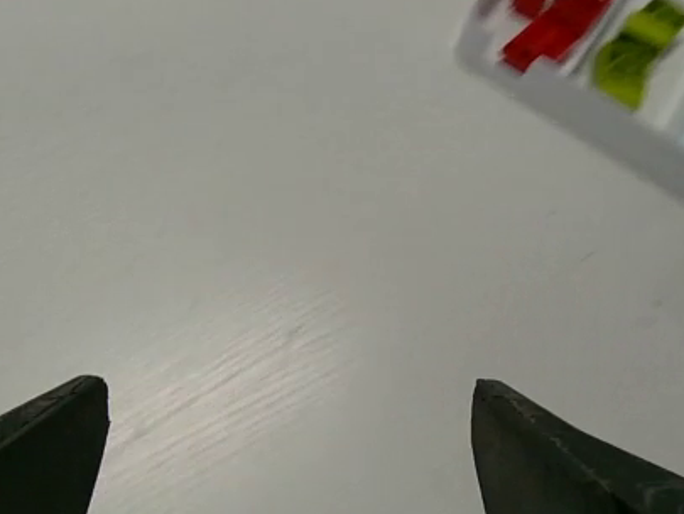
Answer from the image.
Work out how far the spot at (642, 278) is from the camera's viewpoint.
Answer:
~43.8 cm
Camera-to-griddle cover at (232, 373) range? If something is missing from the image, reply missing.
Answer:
missing
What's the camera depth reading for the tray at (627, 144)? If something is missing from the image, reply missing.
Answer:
~46.1 cm
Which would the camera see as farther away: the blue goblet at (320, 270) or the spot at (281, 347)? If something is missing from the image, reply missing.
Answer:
missing
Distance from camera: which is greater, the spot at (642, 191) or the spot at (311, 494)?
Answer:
the spot at (642, 191)
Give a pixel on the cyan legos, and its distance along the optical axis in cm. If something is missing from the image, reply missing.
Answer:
missing
